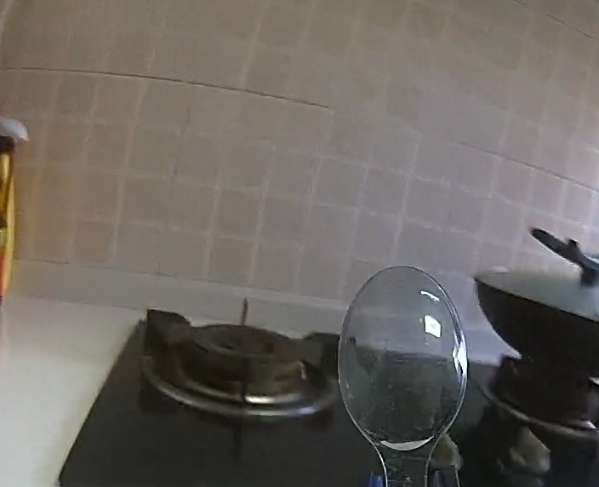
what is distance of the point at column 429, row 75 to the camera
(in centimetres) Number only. 83.5
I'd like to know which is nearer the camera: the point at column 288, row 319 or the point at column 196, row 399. point at column 196, row 399
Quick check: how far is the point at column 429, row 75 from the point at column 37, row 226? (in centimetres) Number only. 67.7
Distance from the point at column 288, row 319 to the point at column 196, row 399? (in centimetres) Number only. 37.5
